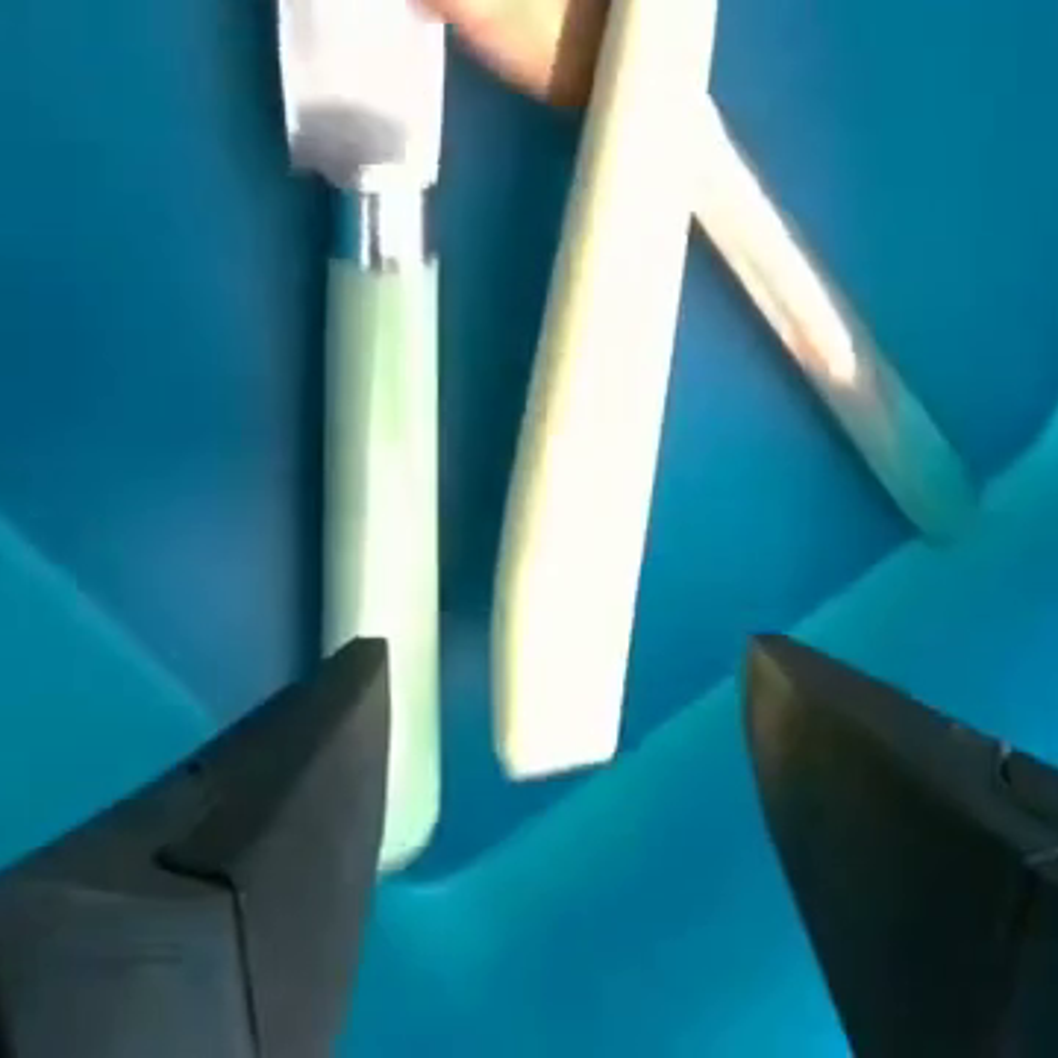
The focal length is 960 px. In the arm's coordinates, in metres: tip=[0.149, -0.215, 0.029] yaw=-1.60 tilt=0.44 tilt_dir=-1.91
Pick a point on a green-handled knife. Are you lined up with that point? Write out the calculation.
Green-handled knife: at (360, 442)
Going straight down, the gripper lands at: (507, 589)
Offset right in the image ~ -0.016 m
Offset up in the image ~ 0.020 m
Image right, in the arm's axes = (cos(yaw), sin(yaw)) = (cos(-1.60), sin(-1.60)) = (-0.029, -1.000)
Image up, in the arm's axes = (-sin(yaw), cos(yaw)) = (1.000, -0.029)
Move = offset right * image right + offset up * image up = -0.016 * (-0.029, -1.000) + 0.020 * (1.000, -0.029) = (0.020, 0.015) m
Target = tip + move = (0.149, -0.215) + (0.020, 0.015) = (0.169, -0.200) m
Length of the move = sqrt(0.020**2 + 0.015**2) = 0.025 m
Lined up (within 0.02 m)? 0.025 >= 0.02, so no
